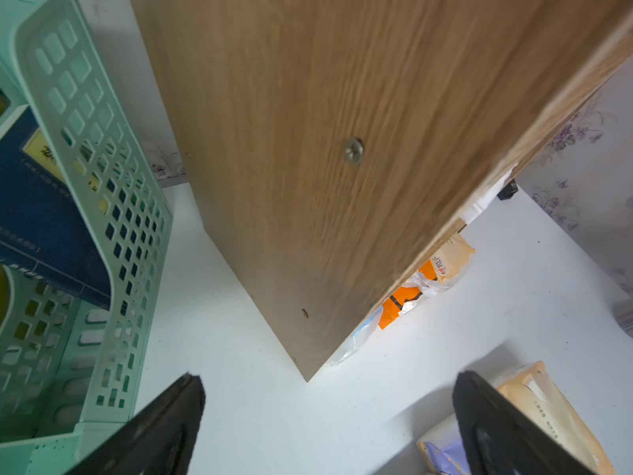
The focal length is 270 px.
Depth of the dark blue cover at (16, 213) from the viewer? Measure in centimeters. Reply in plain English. Looking through the camera, the dark blue cover at (16, 213) is about 23.9 cm away.
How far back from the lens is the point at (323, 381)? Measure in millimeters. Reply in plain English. From where the picture was taken, the point at (323, 381) is about 342 mm away.
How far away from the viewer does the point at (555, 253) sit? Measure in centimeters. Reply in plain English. The estimated depth of the point at (555, 253) from the camera is 51.4 cm.
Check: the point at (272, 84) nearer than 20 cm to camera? Yes.
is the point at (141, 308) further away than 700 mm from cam No.
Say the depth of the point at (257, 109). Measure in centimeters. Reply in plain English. From where the picture was taken, the point at (257, 109) is about 12.8 cm away.
